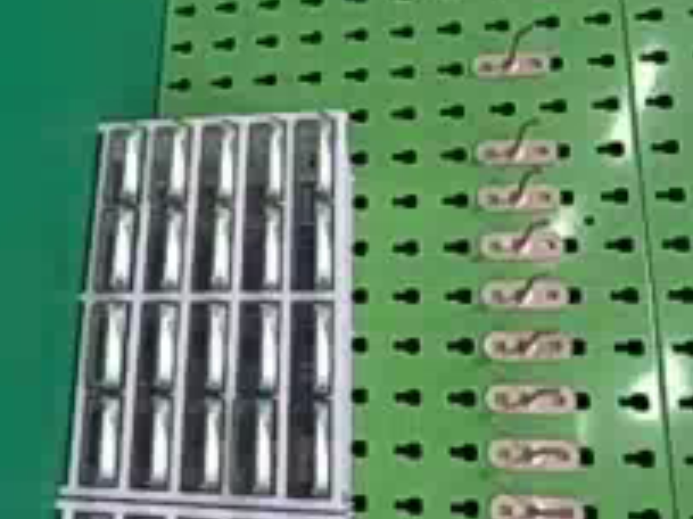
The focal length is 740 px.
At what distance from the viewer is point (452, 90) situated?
809mm

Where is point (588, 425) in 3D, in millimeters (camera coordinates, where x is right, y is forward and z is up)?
(214, 702, -150)

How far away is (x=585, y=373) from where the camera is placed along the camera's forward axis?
716 mm

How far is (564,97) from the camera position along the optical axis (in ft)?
2.626

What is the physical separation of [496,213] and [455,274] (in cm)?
7.5

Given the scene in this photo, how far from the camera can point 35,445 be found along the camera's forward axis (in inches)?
20.34

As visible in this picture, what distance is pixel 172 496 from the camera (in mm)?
547

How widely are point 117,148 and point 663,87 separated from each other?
0.543m

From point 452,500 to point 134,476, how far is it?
0.964 ft

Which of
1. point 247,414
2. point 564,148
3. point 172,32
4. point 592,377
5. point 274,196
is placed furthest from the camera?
point 172,32

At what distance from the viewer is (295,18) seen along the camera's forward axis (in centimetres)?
84.7

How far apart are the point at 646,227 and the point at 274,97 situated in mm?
395

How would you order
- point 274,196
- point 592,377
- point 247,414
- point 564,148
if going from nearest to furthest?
1. point 247,414
2. point 274,196
3. point 592,377
4. point 564,148

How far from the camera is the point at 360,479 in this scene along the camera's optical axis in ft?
2.277

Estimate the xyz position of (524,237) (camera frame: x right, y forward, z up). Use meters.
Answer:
(0.168, 0.757, 0.021)

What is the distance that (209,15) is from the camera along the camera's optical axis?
855 millimetres

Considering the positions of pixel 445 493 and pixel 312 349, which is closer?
pixel 312 349

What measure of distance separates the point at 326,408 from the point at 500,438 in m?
0.215

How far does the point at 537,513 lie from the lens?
68.0 cm

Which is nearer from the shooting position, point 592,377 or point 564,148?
point 592,377

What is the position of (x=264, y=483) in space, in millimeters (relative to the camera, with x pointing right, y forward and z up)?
(-61, 540, -166)

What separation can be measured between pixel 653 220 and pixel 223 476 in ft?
1.568

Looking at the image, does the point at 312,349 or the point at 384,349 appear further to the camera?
the point at 384,349
